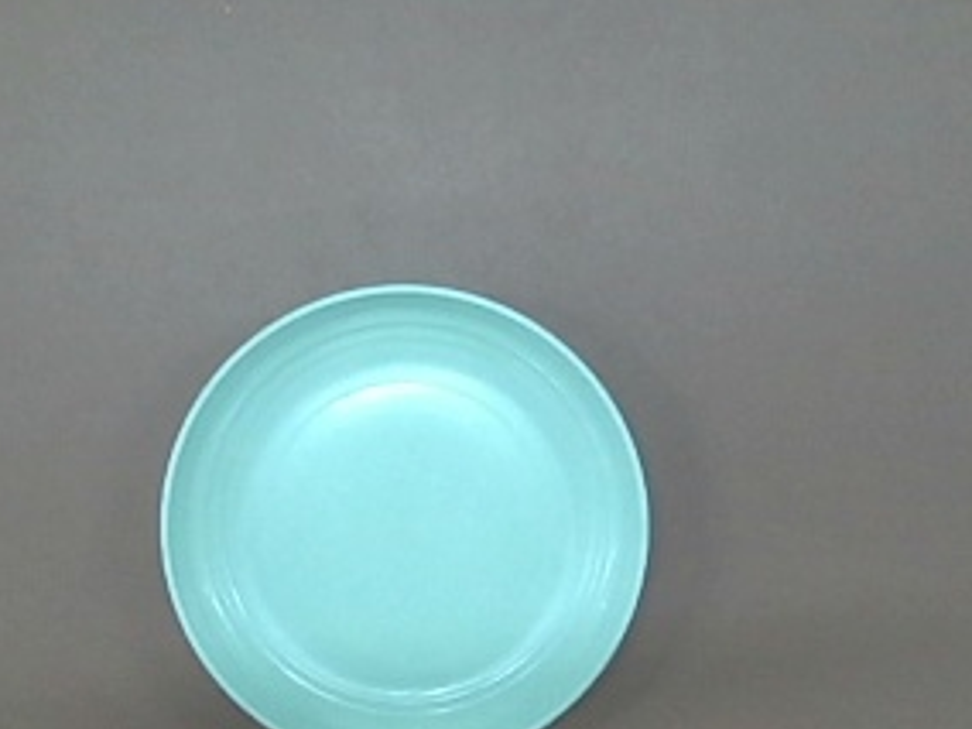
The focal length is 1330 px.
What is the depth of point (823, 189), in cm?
54.2
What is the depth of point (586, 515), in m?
0.547
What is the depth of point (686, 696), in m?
0.567
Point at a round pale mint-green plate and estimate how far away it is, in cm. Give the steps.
Pixel: (408, 491)
Endpoints: (188, 635), (620, 419)
Size in the image = √((620 - 188)² + (635 - 419)²) = 483 px
True size ≈ 19.6 cm
Depth = focal length · true size / size in the image = 1330 · 19.6 / 483 = 54.0 cm
